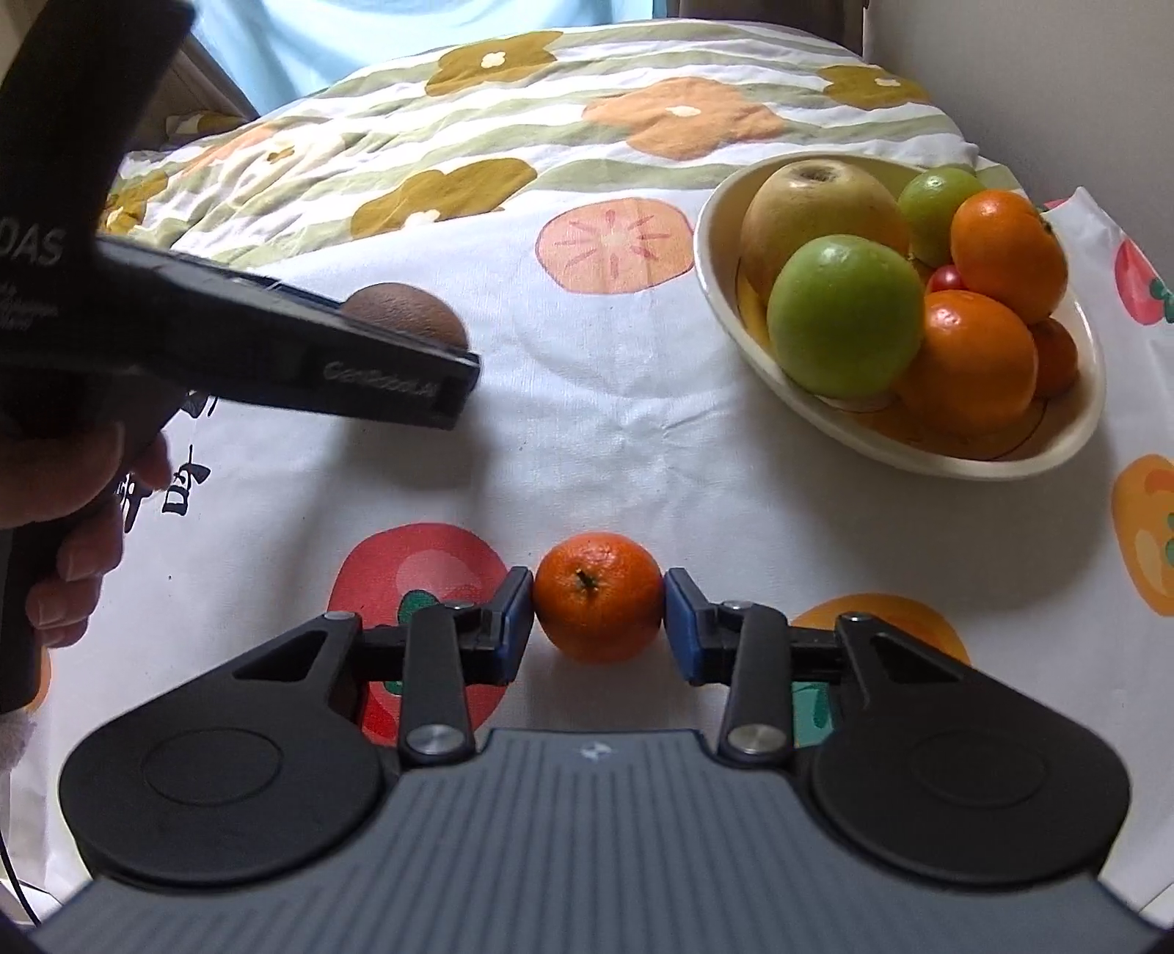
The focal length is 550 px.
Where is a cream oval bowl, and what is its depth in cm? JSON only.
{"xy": [954, 465], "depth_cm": 14.7}
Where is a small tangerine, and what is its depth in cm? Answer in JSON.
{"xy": [599, 591], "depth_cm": 12.1}
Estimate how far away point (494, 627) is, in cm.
10.2
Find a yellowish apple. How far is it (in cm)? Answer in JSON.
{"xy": [815, 206], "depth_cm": 17.4}
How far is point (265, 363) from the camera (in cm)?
9.5
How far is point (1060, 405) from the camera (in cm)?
17.1
